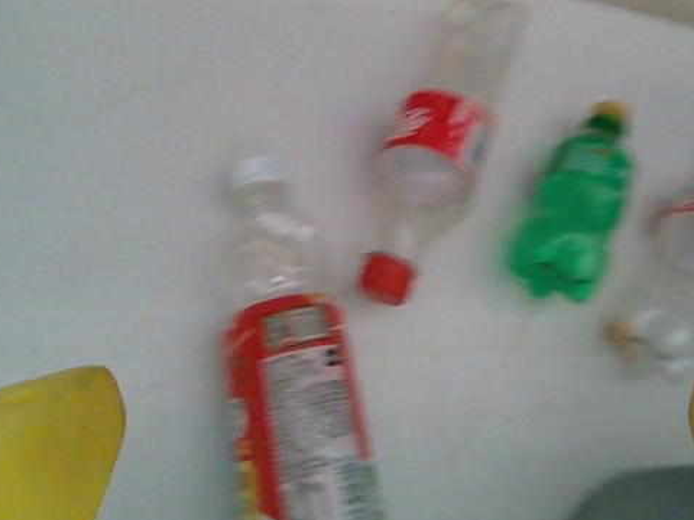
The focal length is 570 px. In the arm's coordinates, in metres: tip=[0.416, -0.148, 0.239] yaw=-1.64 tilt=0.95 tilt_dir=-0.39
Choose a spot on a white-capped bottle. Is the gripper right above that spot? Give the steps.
White-capped bottle: at (294, 393)
Where the gripper would land: (239, 428)
Offset right in the image: about 0.019 m
Offset up in the image: about 0.013 m
Image right, in the arm's axes = (cos(yaw), sin(yaw)) = (cos(-1.64), sin(-1.64)) = (-0.069, -0.998)
Image up, in the arm's axes = (-sin(yaw), cos(yaw)) = (0.998, -0.069)
Move = offset right * image right + offset up * image up = 0.019 * (-0.069, -0.998) + 0.013 * (0.998, -0.069) = (0.012, -0.020) m
New position = tip + move = (0.416, -0.148) + (0.012, -0.020) = (0.428, -0.168) m
Distance to move = sqrt(0.012^2 + (-0.020)^2) = 0.023 m
Lined up (within 0.02 m)? 0.023 >= 0.02, so no
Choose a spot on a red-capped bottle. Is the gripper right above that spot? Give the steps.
Red-capped bottle: at (431, 148)
Where the gripper would land: (239, 428)
Offset right in the image: about 0.090 m
Offset up in the image: about 0.148 m
Image right, in the arm's axes = (cos(yaw), sin(yaw)) = (cos(-1.64), sin(-1.64)) = (-0.069, -0.998)
Image up, in the arm's axes = (-sin(yaw), cos(yaw)) = (0.998, -0.069)
Move = offset right * image right + offset up * image up = 0.090 * (-0.069, -0.998) + 0.148 * (0.998, -0.069) = (0.141, -0.100) m
New position = tip + move = (0.416, -0.148) + (0.141, -0.100) = (0.557, -0.248) m
Distance to move = sqrt(0.141^2 + (-0.100)^2) = 0.173 m
Lined up (within 0.02 m)? 0.173 >= 0.02, so no
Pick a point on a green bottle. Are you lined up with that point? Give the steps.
Green bottle: at (574, 205)
Where the gripper would land: (239, 428)
Offset right in the image: about 0.193 m
Offset up in the image: about 0.130 m
Image right, in the arm's axes = (cos(yaw), sin(yaw)) = (cos(-1.64), sin(-1.64)) = (-0.069, -0.998)
Image up, in the arm's axes = (-sin(yaw), cos(yaw)) = (0.998, -0.069)
Move = offset right * image right + offset up * image up = 0.193 * (-0.069, -0.998) + 0.130 * (0.998, -0.069) = (0.116, -0.202) m
New position = tip + move = (0.416, -0.148) + (0.116, -0.202) = (0.532, -0.350) m
Distance to move = sqrt(0.116^2 + (-0.202)^2) = 0.233 m
Lined up (within 0.02 m)? 0.233 >= 0.02, so no
